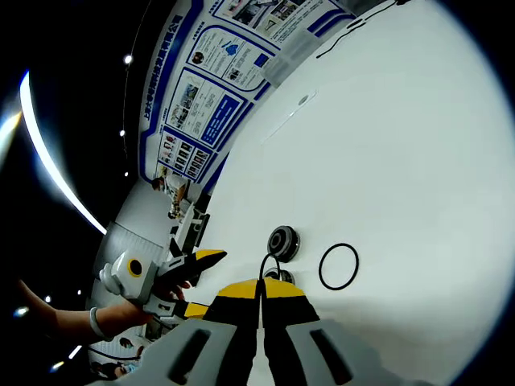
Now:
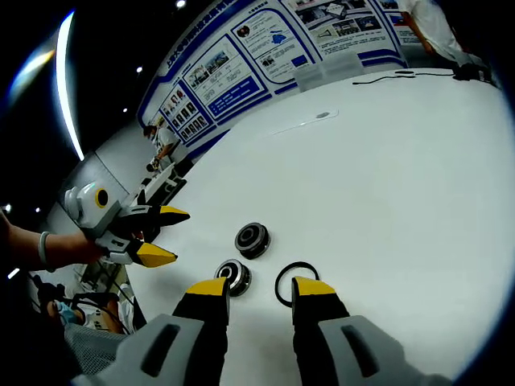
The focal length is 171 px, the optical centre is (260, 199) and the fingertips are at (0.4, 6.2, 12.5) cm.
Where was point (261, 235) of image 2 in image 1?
[289, 236]
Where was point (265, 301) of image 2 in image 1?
[313, 295]
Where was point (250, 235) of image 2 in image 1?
[279, 239]
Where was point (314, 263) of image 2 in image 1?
[350, 241]
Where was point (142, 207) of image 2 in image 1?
[178, 259]
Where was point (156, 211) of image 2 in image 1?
[192, 259]
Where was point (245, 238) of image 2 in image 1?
[275, 244]
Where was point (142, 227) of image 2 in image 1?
[184, 277]
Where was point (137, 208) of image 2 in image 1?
[173, 262]
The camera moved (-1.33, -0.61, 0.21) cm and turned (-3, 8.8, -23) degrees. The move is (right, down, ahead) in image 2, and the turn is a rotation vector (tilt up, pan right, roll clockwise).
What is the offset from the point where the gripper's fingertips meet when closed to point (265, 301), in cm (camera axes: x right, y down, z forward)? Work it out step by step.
Same point in image 1: (313, 295)
Lens distortion: too large to triangulate
Depth: about 14.6 cm
Right of the camera: about 0.5 cm
Down from the camera: about 10.1 cm
From the fingertips = (right, down, depth) - fingertips = (0.5, 10.1, 14.6) - (0.4, 6.2, 12.5) = (0.1, 3.9, 2.1) cm
Would the fingertips close on that exact spot? no
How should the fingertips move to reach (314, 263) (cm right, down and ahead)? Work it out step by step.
Same point in image 1: (350, 241)
Lens distortion: too large to triangulate
Depth: about 15.1 cm
Right of the camera: about 5.2 cm
Down from the camera: about 6.2 cm
From the fingertips = (right, down, depth) - fingertips = (5.2, 6.2, 15.1) - (0.4, 6.2, 12.5) = (4.8, 0.0, 2.6) cm
Would the fingertips close on that exact spot? no
